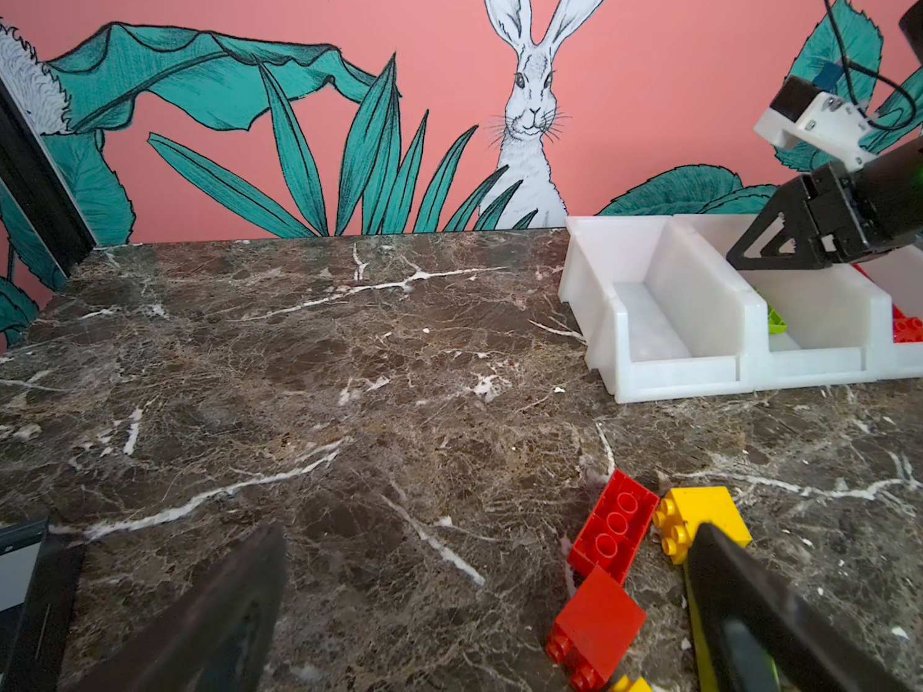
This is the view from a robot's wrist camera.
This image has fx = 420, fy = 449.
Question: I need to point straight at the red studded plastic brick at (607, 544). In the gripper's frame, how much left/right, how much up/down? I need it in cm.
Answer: Right by 7.4 cm, then down by 14.0 cm.

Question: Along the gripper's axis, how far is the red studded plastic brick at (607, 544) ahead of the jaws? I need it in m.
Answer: Roughly 0.100 m.

